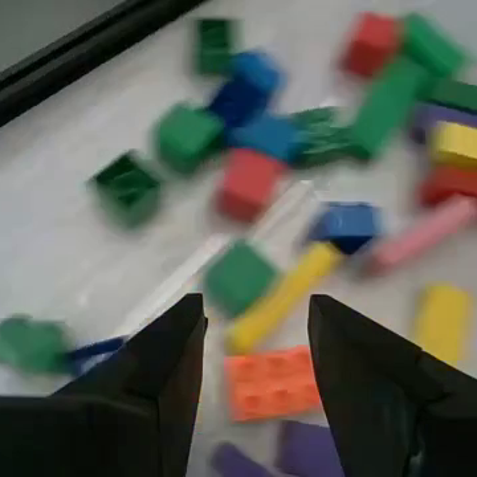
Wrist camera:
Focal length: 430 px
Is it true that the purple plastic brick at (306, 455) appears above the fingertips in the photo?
no
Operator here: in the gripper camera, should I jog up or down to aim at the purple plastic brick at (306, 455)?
down
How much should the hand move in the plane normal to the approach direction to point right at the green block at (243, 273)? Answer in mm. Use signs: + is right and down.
(9, 39)
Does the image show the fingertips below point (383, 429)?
no
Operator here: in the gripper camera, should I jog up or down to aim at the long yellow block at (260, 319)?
down
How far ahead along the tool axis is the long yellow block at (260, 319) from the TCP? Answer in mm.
102
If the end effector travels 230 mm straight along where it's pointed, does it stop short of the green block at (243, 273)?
no
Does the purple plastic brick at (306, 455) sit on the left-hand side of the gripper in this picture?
no
